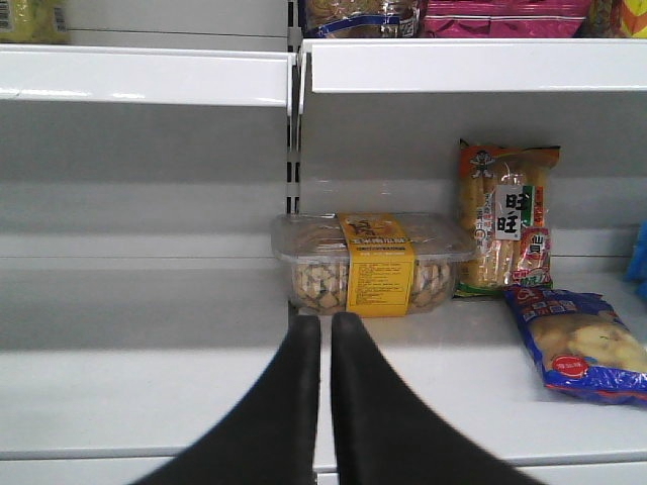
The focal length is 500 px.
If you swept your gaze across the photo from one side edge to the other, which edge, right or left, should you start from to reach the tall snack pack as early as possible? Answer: right
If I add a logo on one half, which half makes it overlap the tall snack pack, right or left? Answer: right
